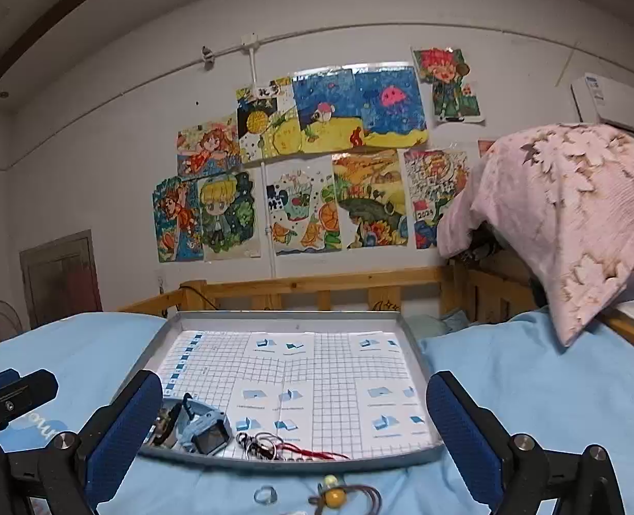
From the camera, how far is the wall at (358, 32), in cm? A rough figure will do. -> 110 centimeters
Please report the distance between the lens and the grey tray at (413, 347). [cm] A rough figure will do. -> 39 centimeters
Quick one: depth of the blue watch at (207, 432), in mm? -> 248 millimeters
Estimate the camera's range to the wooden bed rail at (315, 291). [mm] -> 1164 millimeters
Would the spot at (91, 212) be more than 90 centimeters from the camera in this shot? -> yes
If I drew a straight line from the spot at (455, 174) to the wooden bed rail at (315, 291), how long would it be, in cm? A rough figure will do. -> 70 centimeters
